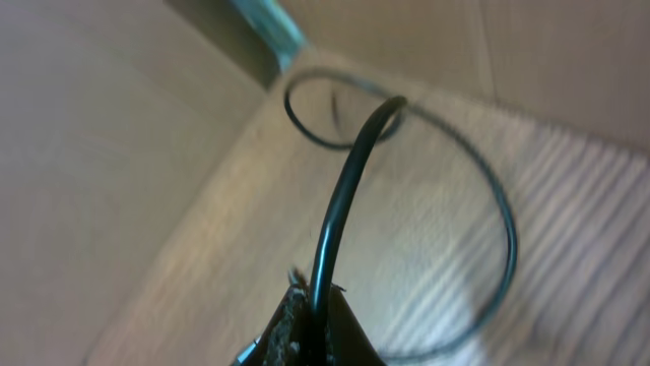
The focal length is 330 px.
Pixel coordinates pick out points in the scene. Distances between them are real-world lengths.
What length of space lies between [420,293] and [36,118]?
0.307 metres

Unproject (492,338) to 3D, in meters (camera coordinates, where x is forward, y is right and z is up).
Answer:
(0.186, 0.097, -0.089)

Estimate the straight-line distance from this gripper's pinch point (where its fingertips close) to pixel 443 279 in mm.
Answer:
141

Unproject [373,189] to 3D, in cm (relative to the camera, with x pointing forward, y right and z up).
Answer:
(25.6, 4.0, -0.6)

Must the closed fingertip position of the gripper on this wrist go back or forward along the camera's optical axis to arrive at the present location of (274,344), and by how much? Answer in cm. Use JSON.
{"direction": "back", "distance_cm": 3.4}

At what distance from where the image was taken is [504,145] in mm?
218

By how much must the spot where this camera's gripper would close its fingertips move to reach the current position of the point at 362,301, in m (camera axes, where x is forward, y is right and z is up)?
(0.137, 0.028, -0.049)

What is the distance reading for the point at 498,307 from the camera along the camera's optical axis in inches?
7.47

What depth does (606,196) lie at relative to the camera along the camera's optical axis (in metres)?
0.181

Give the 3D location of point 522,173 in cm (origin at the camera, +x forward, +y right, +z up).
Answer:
(20.7, 12.7, 0.5)

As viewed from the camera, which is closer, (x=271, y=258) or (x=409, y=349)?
(x=409, y=349)

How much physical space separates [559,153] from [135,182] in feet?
1.139

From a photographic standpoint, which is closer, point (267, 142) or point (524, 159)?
point (524, 159)

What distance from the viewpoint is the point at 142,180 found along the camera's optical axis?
12.67 inches

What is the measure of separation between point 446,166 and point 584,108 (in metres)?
0.083

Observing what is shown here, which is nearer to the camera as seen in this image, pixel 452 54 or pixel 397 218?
pixel 452 54

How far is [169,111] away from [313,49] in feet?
0.520

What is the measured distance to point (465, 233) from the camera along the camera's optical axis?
0.696 ft

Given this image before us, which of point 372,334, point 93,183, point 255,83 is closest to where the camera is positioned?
point 372,334

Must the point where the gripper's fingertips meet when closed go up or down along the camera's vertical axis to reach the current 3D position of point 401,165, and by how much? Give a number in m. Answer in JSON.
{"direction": "up", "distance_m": 0.047}

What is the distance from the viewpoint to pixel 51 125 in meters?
0.254

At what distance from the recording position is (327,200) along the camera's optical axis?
274mm

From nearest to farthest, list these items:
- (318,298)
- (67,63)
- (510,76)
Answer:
(318,298)
(510,76)
(67,63)

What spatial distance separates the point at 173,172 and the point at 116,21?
143mm

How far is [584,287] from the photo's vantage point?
0.569 ft

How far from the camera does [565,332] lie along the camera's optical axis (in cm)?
17.1

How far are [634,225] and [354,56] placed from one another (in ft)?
0.783
